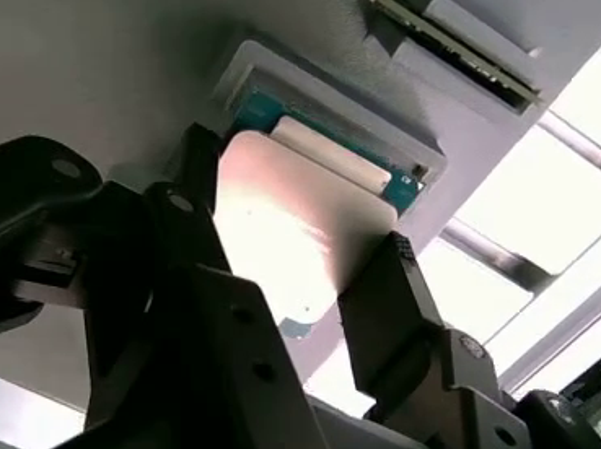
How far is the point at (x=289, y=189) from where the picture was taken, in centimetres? 14.4
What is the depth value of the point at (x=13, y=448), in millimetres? 225
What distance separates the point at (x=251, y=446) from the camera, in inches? 2.6
